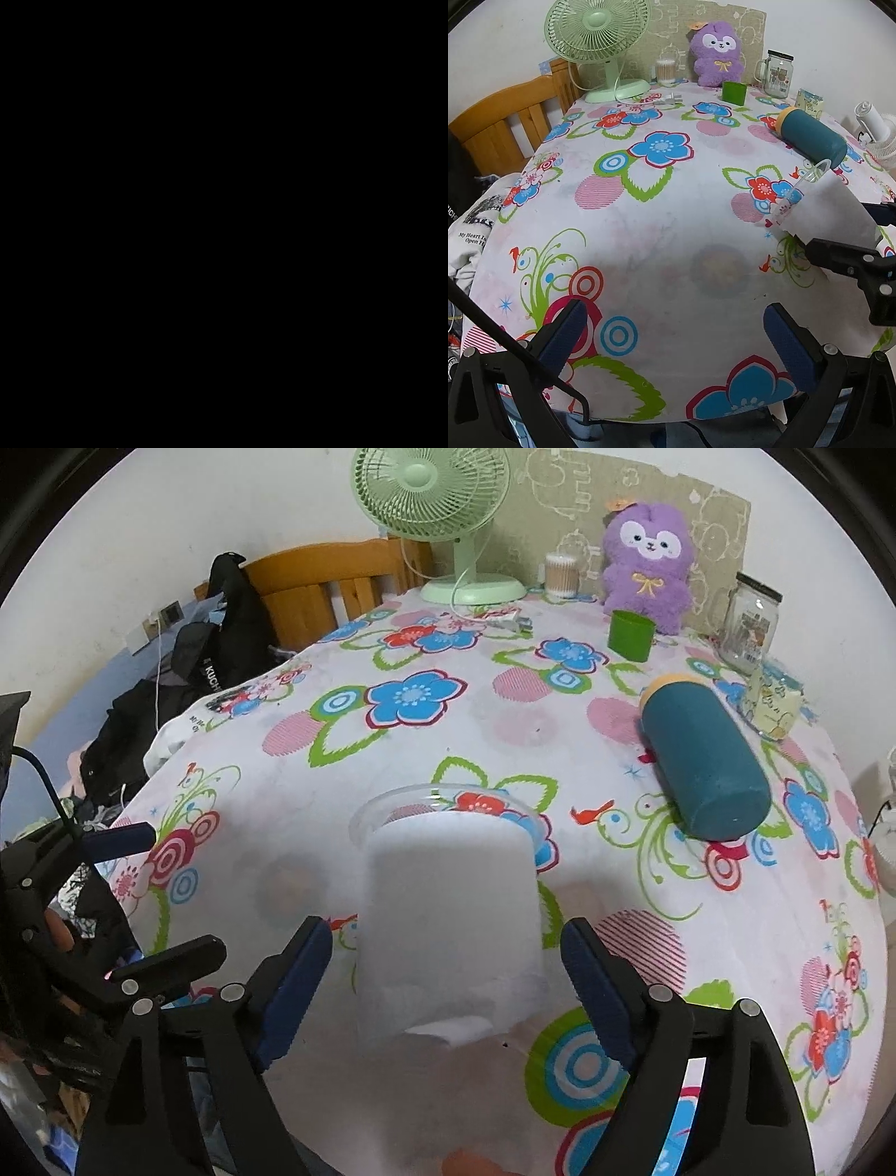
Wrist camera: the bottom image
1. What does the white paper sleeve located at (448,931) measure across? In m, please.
0.058 meters.
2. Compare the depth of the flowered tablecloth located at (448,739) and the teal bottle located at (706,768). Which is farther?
The flowered tablecloth.
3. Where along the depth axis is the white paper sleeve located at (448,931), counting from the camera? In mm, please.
91 millimeters.
